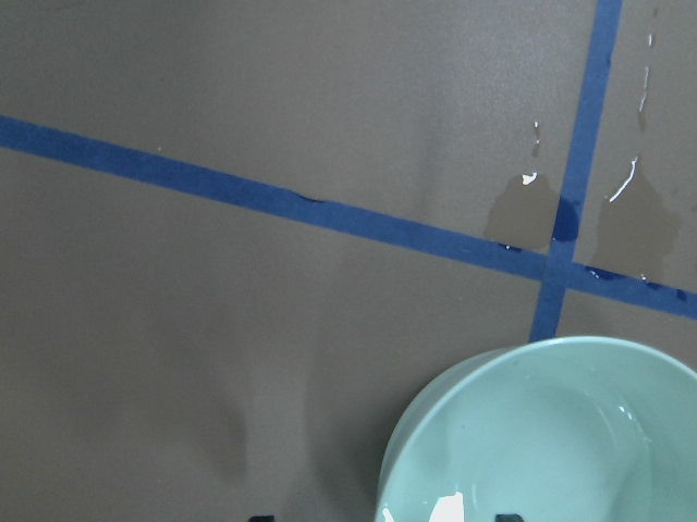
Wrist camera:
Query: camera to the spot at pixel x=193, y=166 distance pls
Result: About 17.0 centimetres
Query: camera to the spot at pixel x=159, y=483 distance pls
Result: About 16.9 centimetres
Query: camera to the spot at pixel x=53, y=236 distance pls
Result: About 16.5 centimetres
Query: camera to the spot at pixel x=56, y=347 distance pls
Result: About 16.5 centimetres
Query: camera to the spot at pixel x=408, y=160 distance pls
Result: About 17.9 centimetres
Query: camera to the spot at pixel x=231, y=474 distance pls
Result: About 17.2 centimetres
